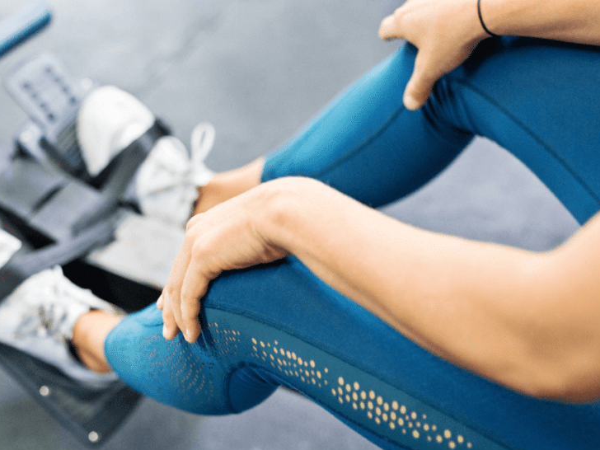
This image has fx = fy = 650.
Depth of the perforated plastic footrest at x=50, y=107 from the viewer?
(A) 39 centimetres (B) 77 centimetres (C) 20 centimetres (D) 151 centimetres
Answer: B
